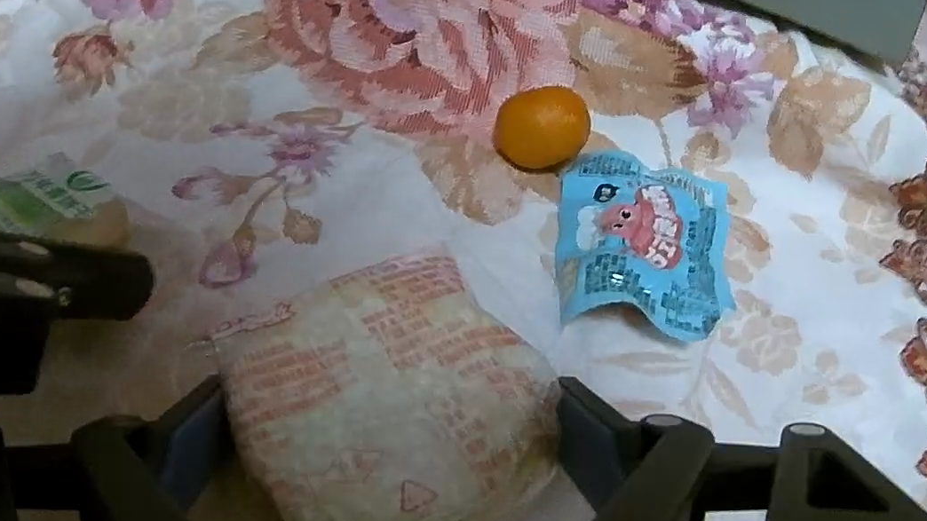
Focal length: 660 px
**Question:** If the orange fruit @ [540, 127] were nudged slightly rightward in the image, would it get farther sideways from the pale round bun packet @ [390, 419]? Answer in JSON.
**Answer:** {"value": "yes"}

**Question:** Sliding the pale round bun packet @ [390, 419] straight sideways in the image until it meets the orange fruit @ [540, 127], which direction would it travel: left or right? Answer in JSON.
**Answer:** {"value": "right"}

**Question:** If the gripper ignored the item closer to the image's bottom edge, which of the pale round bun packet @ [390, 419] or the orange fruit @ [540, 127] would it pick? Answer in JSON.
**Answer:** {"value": "the orange fruit"}

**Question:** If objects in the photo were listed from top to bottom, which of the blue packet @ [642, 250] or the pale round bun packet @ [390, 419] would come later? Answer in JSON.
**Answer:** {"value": "the pale round bun packet"}

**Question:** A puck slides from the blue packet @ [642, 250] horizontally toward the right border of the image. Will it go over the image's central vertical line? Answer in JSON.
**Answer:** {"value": "no"}

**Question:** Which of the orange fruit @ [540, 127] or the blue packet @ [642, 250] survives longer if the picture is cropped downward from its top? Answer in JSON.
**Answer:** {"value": "the blue packet"}

